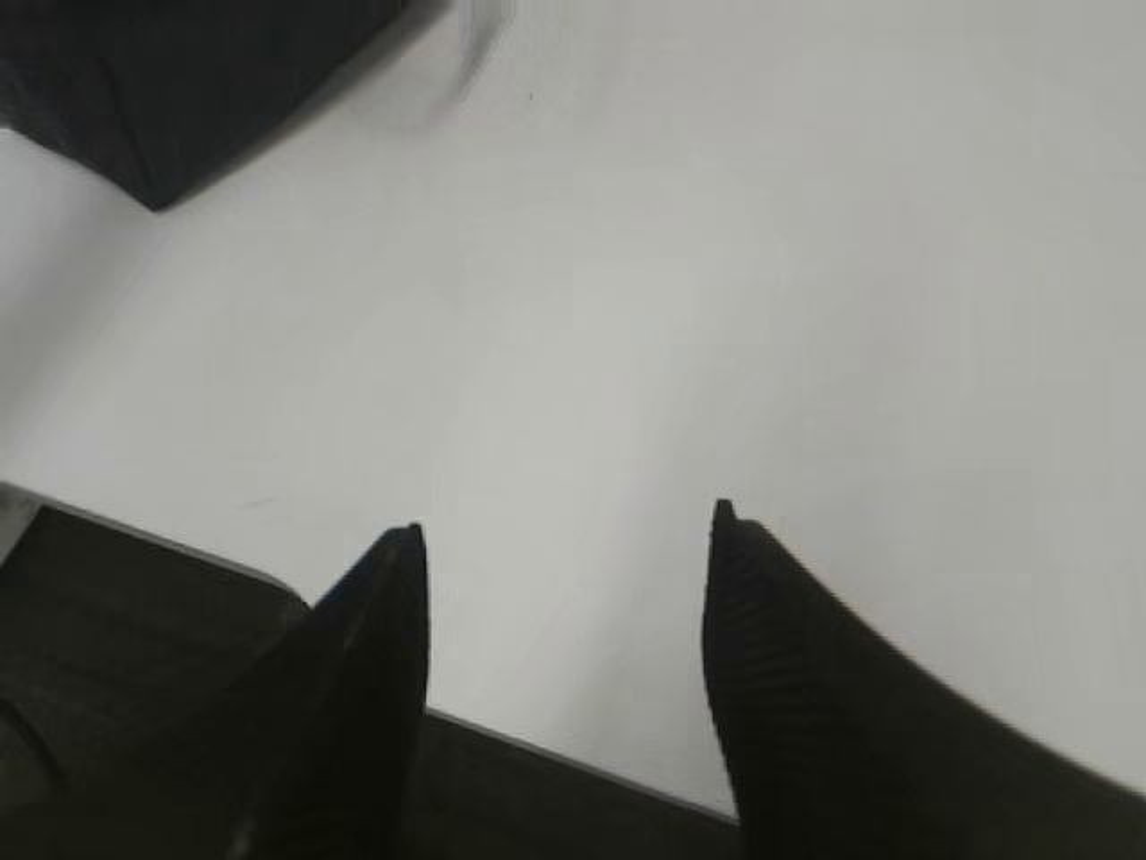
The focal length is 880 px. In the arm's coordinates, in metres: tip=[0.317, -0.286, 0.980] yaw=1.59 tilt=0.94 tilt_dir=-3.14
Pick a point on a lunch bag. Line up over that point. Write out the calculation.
Lunch bag: at (171, 81)
Going straight down, the gripper lands at: (547, 770)
Error right in the picture: about -0.162 m
Error up in the picture: about 0.269 m
Picture right, in the arm's axes = (cos(yaw), sin(yaw)) = (cos(1.59), sin(1.59)) = (-0.019, 1.000)
Picture up, in the arm's axes = (-sin(yaw), cos(yaw)) = (-1.000, -0.019)
Move = error right * picture right + error up * picture up = -0.162 * (-0.019, 1.000) + 0.269 * (-1.000, -0.019) = (-0.266, -0.167) m
New position = tip + move = (0.317, -0.286) + (-0.266, -0.167) = (0.051, -0.453) m
Distance to move = sqrt((-0.266)^2 + (-0.167)^2) = 0.314 m
Lined up to begin with (within 0.02 m)? 0.314 >= 0.02, so no
